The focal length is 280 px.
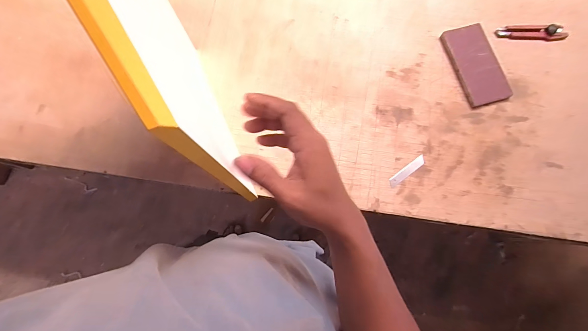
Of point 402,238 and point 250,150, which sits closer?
point 250,150

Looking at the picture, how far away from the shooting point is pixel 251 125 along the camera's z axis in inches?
12.49

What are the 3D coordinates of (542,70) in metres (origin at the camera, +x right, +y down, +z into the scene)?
(0.559, -0.215, 0.638)

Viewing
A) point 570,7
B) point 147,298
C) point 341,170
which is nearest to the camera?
point 147,298

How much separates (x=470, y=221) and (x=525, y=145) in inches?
8.49

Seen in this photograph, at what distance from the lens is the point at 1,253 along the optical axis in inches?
54.24

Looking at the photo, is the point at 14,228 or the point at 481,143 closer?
the point at 481,143

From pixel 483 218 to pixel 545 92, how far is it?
0.342m

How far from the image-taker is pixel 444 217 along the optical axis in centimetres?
57.2

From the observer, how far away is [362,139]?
1.997 ft

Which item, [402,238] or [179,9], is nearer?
[179,9]

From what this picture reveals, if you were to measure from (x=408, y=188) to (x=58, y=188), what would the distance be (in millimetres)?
1671

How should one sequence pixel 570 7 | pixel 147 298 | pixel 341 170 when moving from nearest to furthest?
pixel 147 298, pixel 341 170, pixel 570 7

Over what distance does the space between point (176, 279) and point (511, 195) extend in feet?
2.082

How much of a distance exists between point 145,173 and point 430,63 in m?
0.683

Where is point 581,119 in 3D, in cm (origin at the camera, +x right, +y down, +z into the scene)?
(62.2, -10.0, 61.2)

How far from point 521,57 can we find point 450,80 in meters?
0.177

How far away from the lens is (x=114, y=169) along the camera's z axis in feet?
2.015

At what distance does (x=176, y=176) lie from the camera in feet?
1.988

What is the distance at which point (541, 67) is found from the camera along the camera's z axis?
0.639 meters

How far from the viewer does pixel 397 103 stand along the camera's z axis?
2.089 feet

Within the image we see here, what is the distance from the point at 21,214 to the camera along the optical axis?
1407 millimetres

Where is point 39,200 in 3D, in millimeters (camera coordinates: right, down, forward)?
(-1281, 175, 1426)
